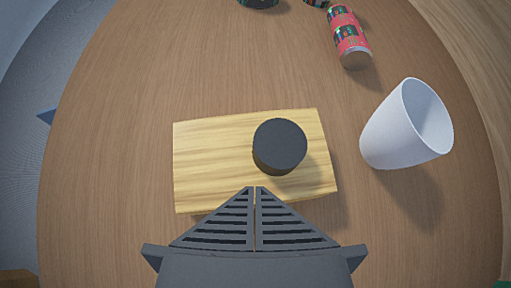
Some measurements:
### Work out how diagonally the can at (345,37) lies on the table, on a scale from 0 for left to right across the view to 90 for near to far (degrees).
87°

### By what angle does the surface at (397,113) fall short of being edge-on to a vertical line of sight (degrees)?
0°

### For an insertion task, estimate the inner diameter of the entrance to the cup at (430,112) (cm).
7.9 cm

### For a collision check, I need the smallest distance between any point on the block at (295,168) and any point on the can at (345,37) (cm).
12.3 cm

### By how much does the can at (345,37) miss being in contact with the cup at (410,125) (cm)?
8.7 cm

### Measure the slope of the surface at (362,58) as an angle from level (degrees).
90°

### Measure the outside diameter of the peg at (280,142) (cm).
4.2 cm

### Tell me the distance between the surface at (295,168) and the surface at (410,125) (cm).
10.8 cm

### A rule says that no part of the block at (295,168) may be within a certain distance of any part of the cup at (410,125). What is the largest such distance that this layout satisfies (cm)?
5.8 cm

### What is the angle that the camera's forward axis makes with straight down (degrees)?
22°

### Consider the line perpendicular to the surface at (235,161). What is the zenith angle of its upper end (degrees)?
0°

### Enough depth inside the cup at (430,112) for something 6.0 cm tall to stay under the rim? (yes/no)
yes

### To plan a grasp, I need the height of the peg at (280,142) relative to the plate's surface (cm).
2.5 cm

